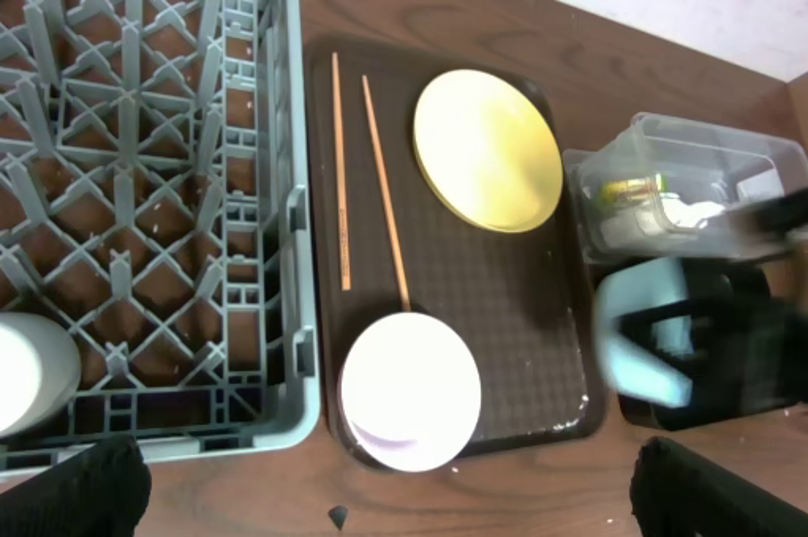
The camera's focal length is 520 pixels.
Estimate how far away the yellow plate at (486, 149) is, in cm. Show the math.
Actual size ≈ 18.5 cm
Edges: (437, 77), (536, 226)
Apparent size = √((536 - 437)² + (226 - 77)²) = 179 px
Depth = focal length × actual size / apparent size = 520 × 18.5 / 179 = 53.7 cm
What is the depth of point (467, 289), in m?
0.49
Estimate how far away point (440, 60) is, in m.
0.56
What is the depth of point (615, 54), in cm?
70.6
